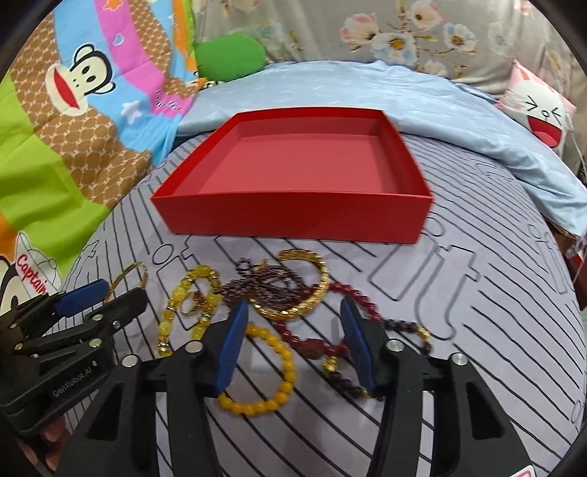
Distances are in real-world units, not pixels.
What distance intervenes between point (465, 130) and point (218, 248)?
1.457 ft

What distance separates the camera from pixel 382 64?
2.362 feet

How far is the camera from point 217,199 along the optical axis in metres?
0.168

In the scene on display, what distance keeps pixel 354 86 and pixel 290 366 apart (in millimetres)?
621

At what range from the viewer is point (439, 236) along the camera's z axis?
18.0 centimetres

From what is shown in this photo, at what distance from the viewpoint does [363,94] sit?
40.2 centimetres

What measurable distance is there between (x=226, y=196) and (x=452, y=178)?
274 mm

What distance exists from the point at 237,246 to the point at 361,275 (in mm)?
108

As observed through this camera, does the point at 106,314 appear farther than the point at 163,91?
No

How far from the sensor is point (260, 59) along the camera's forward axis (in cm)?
77.7

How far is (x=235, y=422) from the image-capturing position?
10.6 centimetres

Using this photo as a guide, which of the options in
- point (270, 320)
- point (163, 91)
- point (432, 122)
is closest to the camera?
point (270, 320)

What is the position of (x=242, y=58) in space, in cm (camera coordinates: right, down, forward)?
(-22.7, -81.7, 71.5)

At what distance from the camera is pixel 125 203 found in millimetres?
280

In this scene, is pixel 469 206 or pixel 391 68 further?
pixel 391 68

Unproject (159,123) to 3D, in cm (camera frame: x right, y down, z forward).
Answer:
(-30.9, -28.2, 39.5)

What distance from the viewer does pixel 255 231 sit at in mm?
192
